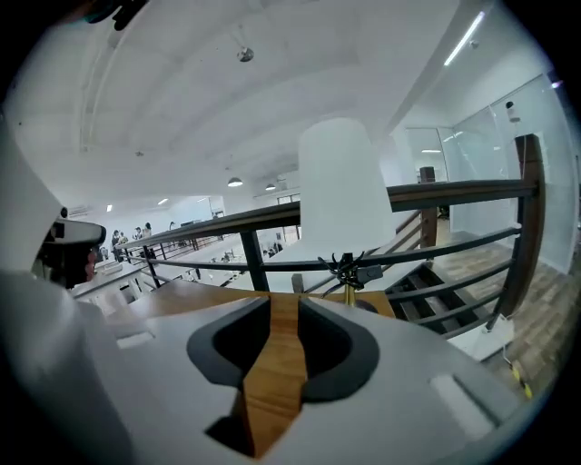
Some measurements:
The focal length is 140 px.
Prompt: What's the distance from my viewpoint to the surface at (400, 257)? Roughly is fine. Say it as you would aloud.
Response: thirty-eight centimetres

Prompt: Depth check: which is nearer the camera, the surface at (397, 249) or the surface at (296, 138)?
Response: the surface at (397, 249)

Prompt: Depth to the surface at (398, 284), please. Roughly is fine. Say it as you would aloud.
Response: one hundred fifty-nine centimetres

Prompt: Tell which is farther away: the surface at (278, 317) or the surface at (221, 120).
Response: the surface at (221, 120)

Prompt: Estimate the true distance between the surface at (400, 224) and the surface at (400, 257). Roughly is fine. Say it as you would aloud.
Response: one hundred sixty-three centimetres

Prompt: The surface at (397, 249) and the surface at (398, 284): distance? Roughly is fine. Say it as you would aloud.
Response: fifty-two centimetres

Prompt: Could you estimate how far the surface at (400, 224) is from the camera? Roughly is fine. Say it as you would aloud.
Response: one hundred fifty-five centimetres

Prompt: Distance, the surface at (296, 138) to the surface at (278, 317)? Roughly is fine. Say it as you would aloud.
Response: five hundred twelve centimetres

